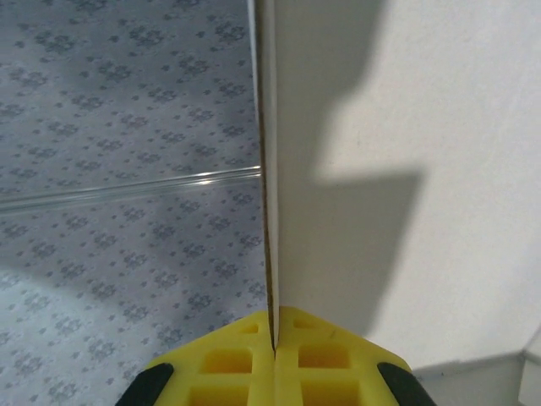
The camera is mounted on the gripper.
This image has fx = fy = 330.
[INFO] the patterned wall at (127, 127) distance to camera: 65 cm
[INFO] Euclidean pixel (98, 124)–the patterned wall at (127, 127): 5 cm
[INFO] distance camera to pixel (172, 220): 78 cm
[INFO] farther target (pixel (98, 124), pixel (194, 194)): pixel (194, 194)
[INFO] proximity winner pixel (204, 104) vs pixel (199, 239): pixel (204, 104)
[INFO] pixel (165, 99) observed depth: 61 cm
